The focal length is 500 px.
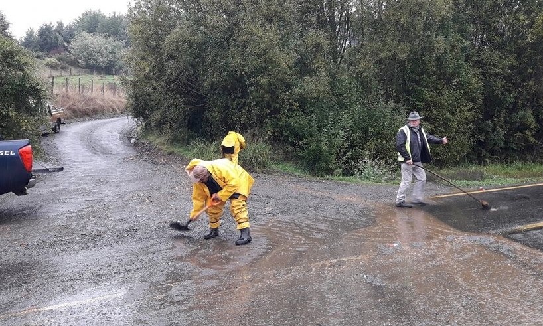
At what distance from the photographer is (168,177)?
39.8ft

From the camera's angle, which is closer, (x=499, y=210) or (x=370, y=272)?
(x=370, y=272)

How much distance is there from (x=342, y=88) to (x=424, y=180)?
241 inches

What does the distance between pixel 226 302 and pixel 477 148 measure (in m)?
16.2

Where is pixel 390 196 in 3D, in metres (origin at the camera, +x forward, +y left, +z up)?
(10.34, -2.45, -0.70)

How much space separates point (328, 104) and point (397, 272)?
9449 millimetres

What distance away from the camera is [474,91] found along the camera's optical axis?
1702cm

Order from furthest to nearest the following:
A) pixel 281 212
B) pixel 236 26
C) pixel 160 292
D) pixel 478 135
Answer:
pixel 478 135
pixel 236 26
pixel 281 212
pixel 160 292

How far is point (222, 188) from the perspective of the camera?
650 cm

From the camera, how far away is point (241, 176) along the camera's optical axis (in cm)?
664

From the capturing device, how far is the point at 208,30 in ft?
47.8

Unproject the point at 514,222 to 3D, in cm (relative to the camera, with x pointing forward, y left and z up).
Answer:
(806, -390, -96)

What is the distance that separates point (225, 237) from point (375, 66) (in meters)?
10.2

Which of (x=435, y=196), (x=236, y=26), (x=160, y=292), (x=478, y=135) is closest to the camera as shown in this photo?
(x=160, y=292)

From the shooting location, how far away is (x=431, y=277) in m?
5.58

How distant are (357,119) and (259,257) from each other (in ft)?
30.4

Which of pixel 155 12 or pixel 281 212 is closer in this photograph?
pixel 281 212

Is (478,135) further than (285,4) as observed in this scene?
Yes

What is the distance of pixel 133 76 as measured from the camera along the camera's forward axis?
19500mm

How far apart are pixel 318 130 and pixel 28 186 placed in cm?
814

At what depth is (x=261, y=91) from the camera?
46.6 ft

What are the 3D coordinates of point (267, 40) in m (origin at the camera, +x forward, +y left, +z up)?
(13.67, 0.12, 3.32)

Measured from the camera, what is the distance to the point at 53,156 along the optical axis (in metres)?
16.4
